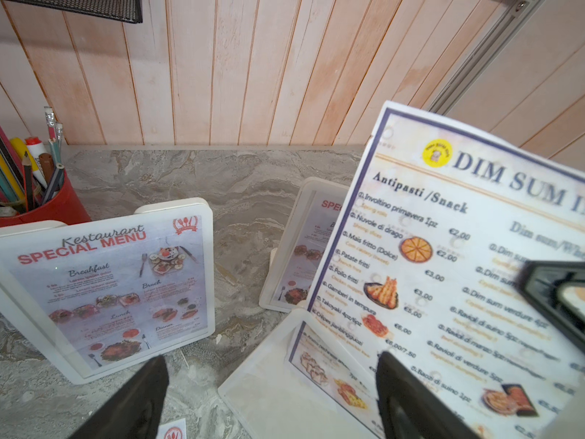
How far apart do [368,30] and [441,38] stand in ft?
0.621

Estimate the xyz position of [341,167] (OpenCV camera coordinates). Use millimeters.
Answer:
(119, -120, 633)

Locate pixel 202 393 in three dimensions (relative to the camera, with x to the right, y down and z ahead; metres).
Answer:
(-0.115, 0.207, 0.299)

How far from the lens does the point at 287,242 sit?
0.306 metres

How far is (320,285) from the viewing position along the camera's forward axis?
17.8 cm

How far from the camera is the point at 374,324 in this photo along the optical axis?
16.9 centimetres

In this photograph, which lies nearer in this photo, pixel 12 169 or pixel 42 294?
pixel 42 294

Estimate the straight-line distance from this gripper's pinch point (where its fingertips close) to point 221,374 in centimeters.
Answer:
27.8

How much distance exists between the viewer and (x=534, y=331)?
0.141 m

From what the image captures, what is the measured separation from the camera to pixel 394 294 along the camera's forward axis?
0.161 m

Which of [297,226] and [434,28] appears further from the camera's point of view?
[434,28]

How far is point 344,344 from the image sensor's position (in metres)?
0.178

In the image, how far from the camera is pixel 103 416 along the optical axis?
0.060 meters

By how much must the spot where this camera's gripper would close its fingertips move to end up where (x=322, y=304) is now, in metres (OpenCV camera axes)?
(0.029, 0.005, 0.086)

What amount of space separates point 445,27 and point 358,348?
65.8cm

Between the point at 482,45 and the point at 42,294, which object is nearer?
the point at 42,294

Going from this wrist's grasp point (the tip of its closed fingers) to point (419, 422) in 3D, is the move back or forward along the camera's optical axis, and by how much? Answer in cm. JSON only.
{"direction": "back", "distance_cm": 2.4}

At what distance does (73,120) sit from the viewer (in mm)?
405

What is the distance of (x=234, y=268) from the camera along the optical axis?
402 mm

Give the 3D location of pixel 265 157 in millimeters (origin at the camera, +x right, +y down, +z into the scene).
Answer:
(-66, -132, 565)

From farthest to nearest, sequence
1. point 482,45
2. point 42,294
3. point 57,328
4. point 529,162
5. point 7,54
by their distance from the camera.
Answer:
point 482,45 > point 7,54 > point 57,328 > point 42,294 > point 529,162

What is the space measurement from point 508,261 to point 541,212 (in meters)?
0.026

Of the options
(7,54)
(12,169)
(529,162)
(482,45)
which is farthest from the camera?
(482,45)

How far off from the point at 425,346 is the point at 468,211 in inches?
3.22

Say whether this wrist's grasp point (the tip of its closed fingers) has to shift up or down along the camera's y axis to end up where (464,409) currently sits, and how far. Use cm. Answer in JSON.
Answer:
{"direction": "down", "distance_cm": 5.8}

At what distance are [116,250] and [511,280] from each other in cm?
26.2

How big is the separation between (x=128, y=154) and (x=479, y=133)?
1.724ft
